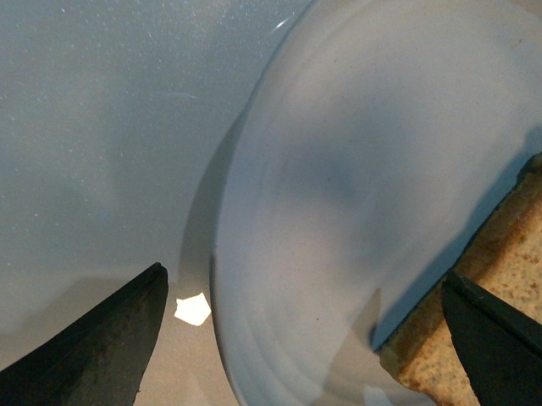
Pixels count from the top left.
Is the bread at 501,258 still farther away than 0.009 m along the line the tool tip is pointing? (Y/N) Y.
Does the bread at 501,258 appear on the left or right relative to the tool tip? Right.
